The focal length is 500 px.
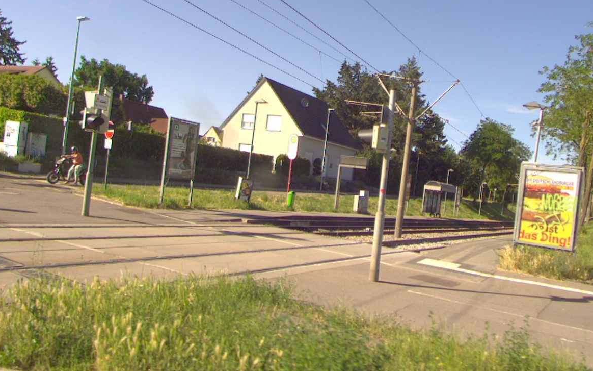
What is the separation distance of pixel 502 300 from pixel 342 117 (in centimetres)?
5894

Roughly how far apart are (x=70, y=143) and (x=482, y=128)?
2259 inches

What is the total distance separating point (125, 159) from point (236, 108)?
77.6 ft

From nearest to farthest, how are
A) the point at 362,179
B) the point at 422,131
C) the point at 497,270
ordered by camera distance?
the point at 497,270 → the point at 362,179 → the point at 422,131

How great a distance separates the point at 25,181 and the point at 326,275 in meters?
17.1

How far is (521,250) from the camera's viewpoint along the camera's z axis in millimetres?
12204

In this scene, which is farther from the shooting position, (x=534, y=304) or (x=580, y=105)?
(x=580, y=105)

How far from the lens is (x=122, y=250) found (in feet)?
29.8

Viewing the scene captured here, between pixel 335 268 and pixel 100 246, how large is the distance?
4.42 m

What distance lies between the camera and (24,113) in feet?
91.0

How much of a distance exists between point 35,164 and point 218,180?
12.3 metres

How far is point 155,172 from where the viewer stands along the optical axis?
29.6 m

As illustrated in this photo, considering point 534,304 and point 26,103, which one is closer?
point 534,304

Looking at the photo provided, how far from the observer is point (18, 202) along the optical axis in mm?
14339

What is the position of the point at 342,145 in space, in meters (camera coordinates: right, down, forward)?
(4.93, -4.07, 53.23)

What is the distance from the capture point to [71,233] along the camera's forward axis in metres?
10.4

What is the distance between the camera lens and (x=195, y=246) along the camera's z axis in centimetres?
1067

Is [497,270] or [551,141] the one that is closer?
[497,270]

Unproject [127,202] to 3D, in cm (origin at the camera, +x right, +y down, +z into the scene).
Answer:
(-552, 55, 1684)

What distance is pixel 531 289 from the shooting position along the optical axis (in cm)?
1026

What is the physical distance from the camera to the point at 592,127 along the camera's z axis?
20906 mm

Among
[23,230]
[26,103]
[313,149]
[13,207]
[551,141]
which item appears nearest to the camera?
[23,230]

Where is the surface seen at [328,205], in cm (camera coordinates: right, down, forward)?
(200, 114, 3021)
